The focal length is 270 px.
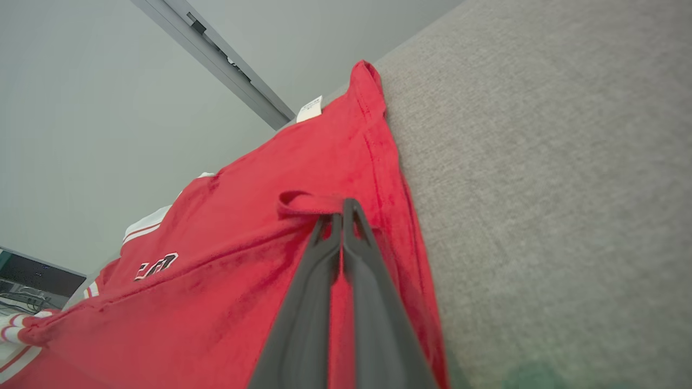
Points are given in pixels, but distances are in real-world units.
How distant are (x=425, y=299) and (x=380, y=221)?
3.8 cm

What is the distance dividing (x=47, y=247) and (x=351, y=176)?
1.177 meters

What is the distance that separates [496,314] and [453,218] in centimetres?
3.8

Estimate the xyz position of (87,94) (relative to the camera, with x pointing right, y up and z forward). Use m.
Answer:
(-0.505, 0.193, 0.499)

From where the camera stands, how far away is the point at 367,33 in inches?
18.76

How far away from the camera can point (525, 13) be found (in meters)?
0.157

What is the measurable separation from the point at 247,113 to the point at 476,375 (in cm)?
59.9

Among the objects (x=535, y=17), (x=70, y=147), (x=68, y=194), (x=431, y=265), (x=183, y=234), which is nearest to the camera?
(x=431, y=265)

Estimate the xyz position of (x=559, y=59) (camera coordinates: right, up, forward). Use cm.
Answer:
(10.3, 6.3, 12.1)

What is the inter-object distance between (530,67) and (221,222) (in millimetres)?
228

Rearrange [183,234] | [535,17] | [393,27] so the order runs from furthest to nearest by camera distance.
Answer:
1. [393,27]
2. [183,234]
3. [535,17]

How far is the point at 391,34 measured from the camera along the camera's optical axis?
1.577 ft

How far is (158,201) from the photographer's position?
28.44 inches

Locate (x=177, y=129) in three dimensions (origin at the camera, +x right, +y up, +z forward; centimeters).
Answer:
(-36.9, 13.8, 57.9)

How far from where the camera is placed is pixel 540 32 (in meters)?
0.140

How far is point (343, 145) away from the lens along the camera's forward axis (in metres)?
0.178

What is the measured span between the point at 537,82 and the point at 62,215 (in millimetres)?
1082

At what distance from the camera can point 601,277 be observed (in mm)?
72

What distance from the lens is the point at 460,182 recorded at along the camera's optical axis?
0.114 m

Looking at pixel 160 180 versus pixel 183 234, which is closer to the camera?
pixel 183 234

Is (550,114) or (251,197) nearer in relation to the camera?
(550,114)

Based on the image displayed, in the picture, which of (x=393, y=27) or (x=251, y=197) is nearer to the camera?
(x=251, y=197)

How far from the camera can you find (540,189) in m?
0.094
